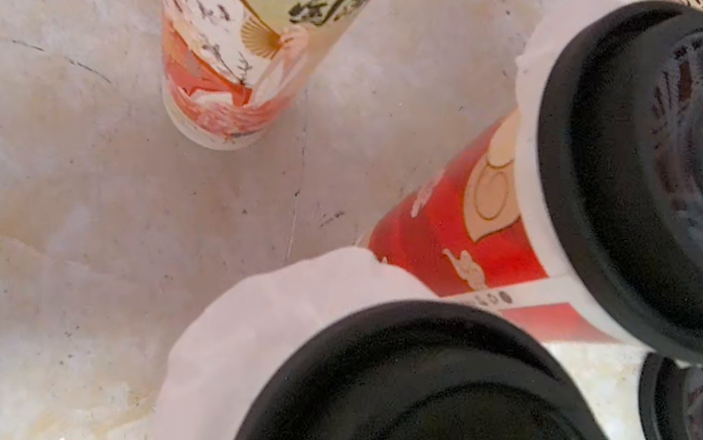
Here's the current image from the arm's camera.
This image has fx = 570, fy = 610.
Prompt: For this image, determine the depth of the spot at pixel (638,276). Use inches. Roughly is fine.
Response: 5 inches

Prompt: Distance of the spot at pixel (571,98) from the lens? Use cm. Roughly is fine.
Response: 14 centimetres

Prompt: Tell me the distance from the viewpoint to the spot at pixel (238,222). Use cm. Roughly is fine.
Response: 28 centimetres

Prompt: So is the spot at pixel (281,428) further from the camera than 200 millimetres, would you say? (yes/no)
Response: No

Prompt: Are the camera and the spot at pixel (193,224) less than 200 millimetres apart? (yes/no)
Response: No

